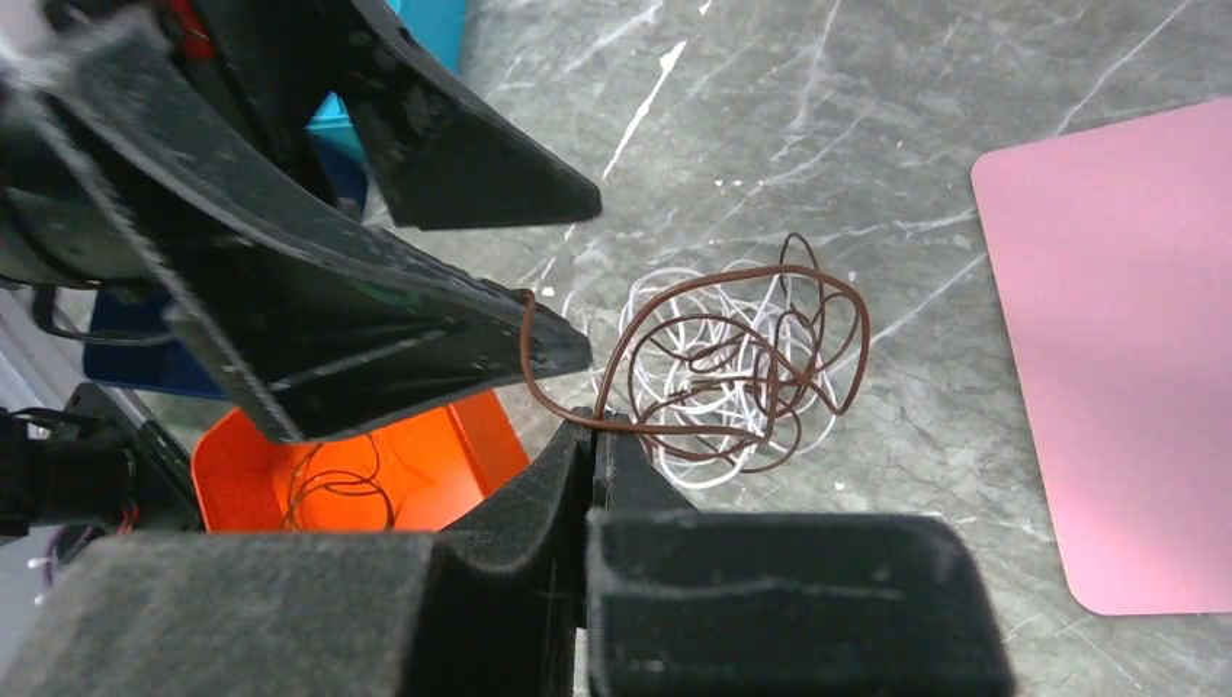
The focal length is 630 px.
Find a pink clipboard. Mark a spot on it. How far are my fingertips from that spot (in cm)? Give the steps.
Where the fingertips would meet: at (602, 424), depth ≈ 14.9 cm
Pink clipboard: at (1106, 199), depth ≈ 29.3 cm
Forward = object depth - fingertip depth = 29.3 - 14.9 = 14.4 cm
Right of the fingertips ≈ 23.1 cm
Down from the fingertips ≈ -8.7 cm
Distance = √(forward² + right² + down²) = √(14.4² + 23.1² + (-8.7)²) = 28.6 cm
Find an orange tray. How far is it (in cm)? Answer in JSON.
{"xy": [429, 468], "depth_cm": 39.8}
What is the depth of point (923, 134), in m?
0.330
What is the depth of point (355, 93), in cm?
19.6
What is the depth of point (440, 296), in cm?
15.0
